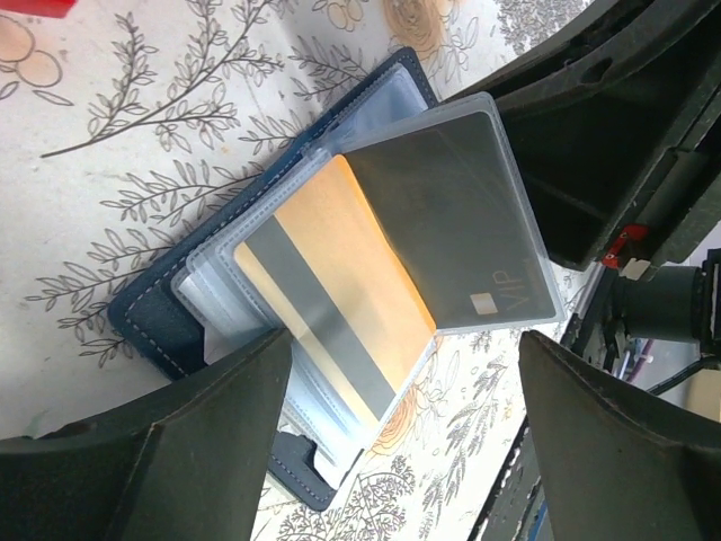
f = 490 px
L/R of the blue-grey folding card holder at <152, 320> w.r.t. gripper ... left
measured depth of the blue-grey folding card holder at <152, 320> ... 0.13 m
